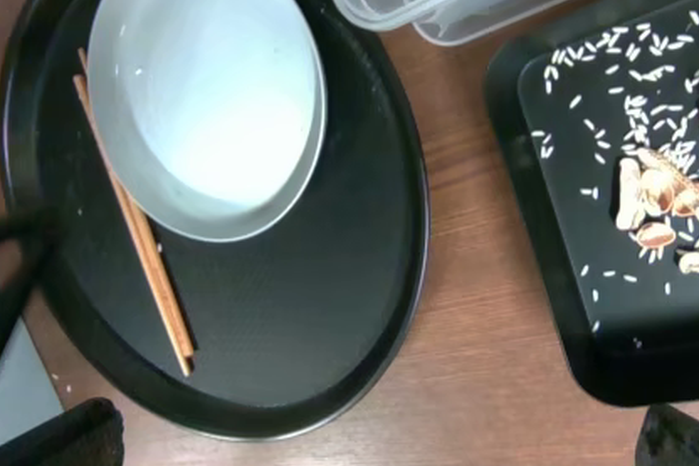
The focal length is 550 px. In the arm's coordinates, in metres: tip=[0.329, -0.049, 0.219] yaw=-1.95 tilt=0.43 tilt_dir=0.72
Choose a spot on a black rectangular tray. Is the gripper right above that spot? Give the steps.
Black rectangular tray: at (681, 344)
Where the gripper would land: (530, 214)
Gap right in the image ≈ 0.080 m
Gap up in the image ≈ -0.067 m
Image right, in the arm's axes = (cos(yaw), sin(yaw)) = (cos(-1.95), sin(-1.95)) = (-0.370, -0.929)
Image up, in the arm's axes = (-sin(yaw), cos(yaw)) = (0.929, -0.370)
Move = gap right × image right + gap up × image up = 0.080 × (-0.370, -0.929) + (-0.067) × (0.929, -0.370) = (-0.092, -0.050) m
Target = tip + move = (0.329, -0.049) + (-0.092, -0.050) = (0.237, -0.099) m
Distance to move = √((-0.092)² + (-0.050)²) = 0.105 m
Lined up (within 0.02 m)? 0.105 ≥ 0.02, so no
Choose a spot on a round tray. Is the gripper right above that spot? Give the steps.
Round tray: at (298, 296)
Where the gripper would land: (530, 214)
Gap right in the image ≈ -0.153 m
Gap up in the image ≈ -0.076 m
Image right, in the arm's axes = (cos(yaw), sin(yaw)) = (cos(-1.95), sin(-1.95)) = (-0.370, -0.929)
Image up, in the arm's axes = (-sin(yaw), cos(yaw)) = (0.929, -0.370)
Move = gap right × image right + gap up × image up = -0.153 × (-0.370, -0.929) + (-0.076) × (0.929, -0.370) = (-0.014, 0.170) m
Target = tip + move = (0.329, -0.049) + (-0.014, 0.170) = (0.315, 0.121) m
Distance to move = √((-0.014)² + 0.170²) = 0.171 m
Lined up (within 0.02 m)? 0.171 ≥ 0.02, so no
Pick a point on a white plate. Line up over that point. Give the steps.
White plate: at (207, 81)
Where the gripper would land: (530, 214)
Gap right in the image ≈ -0.215 m
Gap up in the image ≈ 0.067 m
Image right, in the arm's axes = (cos(yaw), sin(yaw)) = (cos(-1.95), sin(-1.95)) = (-0.370, -0.929)
Image up, in the arm's axes = (-sin(yaw), cos(yaw)) = (0.929, -0.370)
Move = gap right × image right + gap up × image up = -0.215 × (-0.370, -0.929) + 0.067 × (0.929, -0.370) = (0.142, 0.175) m
Target = tip + move = (0.329, -0.049) + (0.142, 0.175) = (0.471, 0.126) m
Distance to move = √(0.142² + 0.175²) = 0.225 m
Lined up already (within 0.02 m)? 0.225 ≥ 0.02, so no
